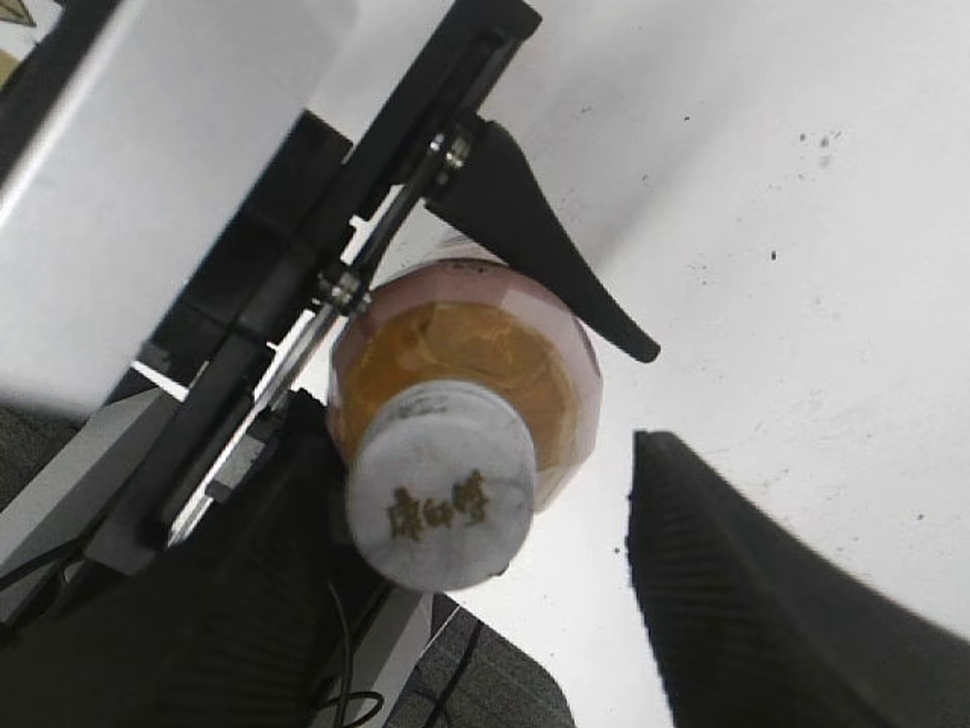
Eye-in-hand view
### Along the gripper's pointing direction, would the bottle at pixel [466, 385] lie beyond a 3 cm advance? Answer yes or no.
No

